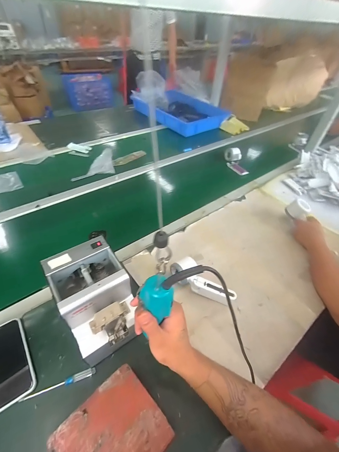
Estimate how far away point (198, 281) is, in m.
0.48
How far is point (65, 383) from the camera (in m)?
0.38
